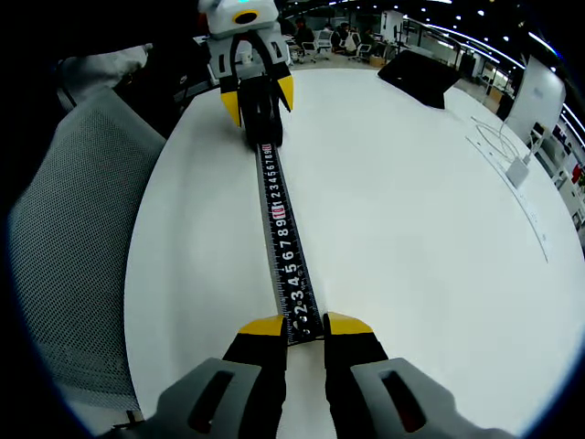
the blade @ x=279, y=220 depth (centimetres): 16.2
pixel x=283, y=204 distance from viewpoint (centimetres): 17.1
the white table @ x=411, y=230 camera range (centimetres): 16.0
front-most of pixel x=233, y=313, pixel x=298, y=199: pixel x=233, y=313
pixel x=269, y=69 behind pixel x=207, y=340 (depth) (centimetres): 5.9
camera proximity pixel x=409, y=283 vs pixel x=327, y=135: pixel x=409, y=283
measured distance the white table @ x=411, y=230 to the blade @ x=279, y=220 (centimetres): 12.2
